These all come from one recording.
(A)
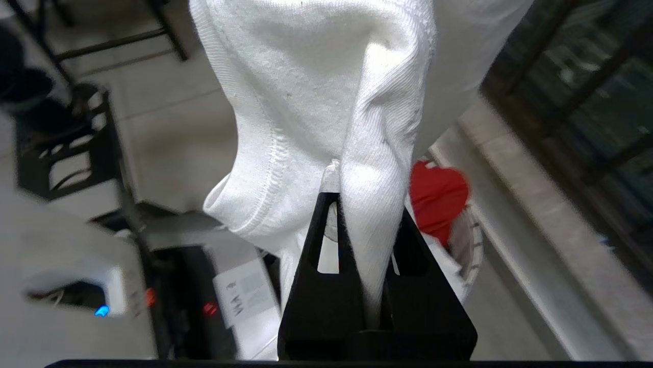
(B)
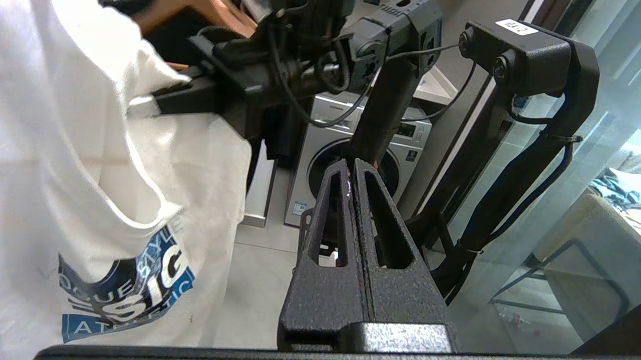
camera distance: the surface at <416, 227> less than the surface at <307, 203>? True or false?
True
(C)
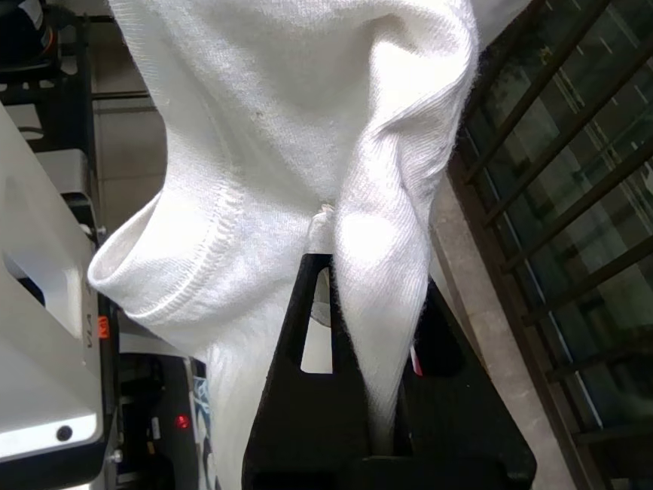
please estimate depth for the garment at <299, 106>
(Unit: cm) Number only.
12
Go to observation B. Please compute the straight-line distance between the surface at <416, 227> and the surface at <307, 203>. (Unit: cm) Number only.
130
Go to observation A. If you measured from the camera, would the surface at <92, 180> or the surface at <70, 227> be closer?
surface at <70, 227>
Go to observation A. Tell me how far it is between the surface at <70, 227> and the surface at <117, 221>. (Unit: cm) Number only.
18
